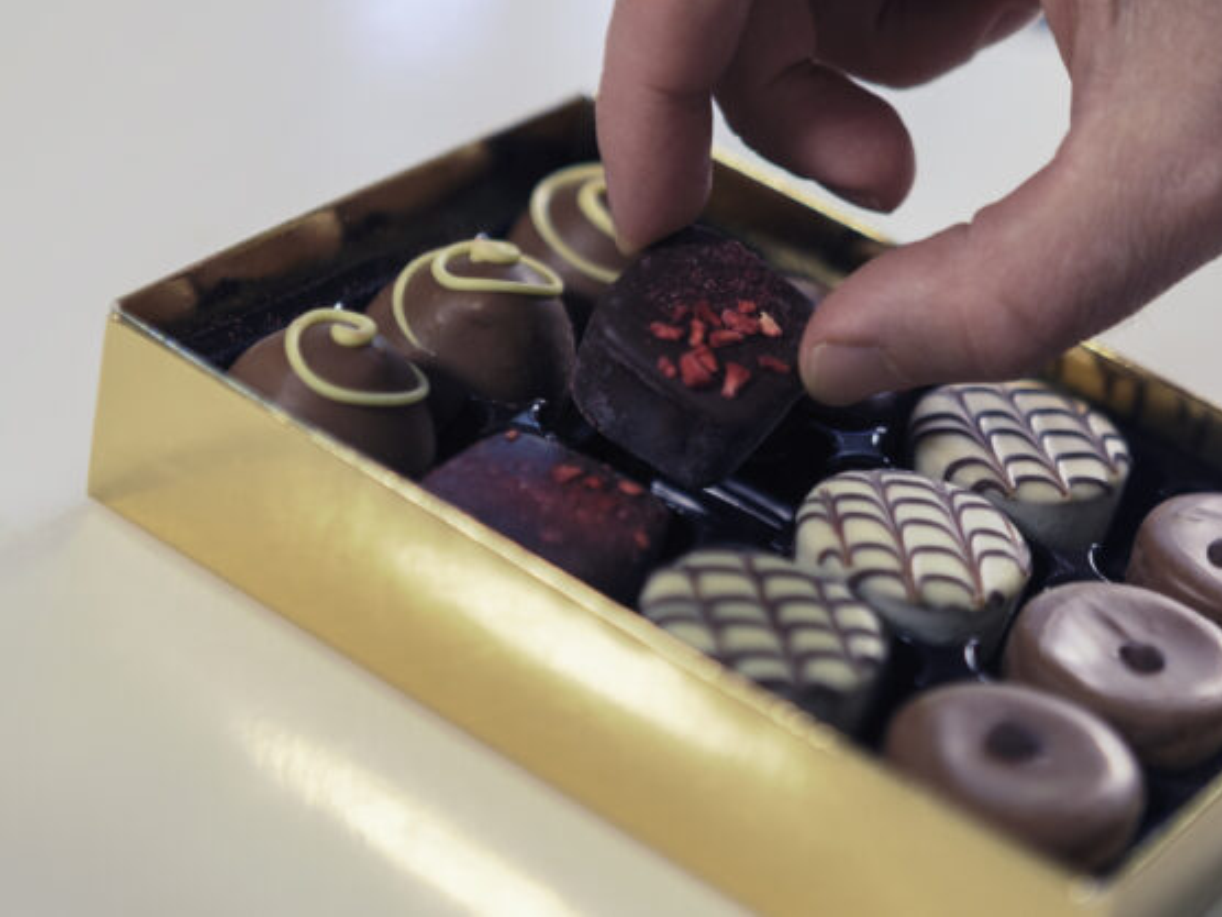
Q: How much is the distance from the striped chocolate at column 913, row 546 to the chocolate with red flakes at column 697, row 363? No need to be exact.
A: 0.04m
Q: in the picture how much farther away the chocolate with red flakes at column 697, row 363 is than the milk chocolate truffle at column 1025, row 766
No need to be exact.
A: 0.06m
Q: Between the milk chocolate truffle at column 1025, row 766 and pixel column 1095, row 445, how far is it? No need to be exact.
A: 0.08m
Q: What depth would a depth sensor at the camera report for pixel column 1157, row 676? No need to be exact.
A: 0.35m
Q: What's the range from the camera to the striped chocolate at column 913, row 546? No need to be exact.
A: 0.37m
